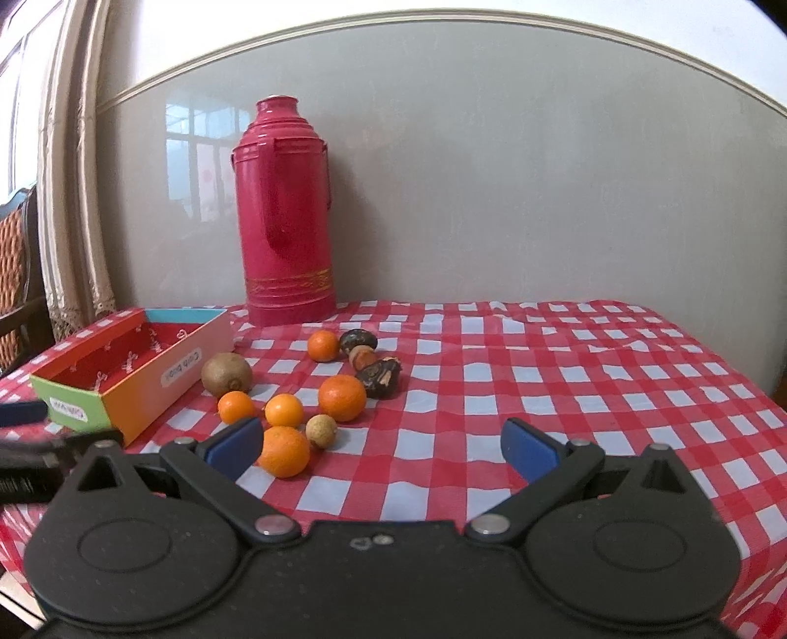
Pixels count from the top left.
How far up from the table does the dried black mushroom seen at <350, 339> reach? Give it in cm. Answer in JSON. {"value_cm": 3.3}
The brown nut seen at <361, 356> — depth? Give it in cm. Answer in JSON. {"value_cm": 40.1}
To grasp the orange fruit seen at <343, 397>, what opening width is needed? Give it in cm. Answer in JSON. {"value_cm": 4.2}
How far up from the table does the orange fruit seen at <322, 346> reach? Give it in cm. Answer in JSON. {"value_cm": 2.9}
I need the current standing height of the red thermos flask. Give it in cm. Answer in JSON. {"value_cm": 34.6}
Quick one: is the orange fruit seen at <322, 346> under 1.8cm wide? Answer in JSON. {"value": false}
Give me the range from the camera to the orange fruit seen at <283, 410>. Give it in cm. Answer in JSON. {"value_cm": 30.0}
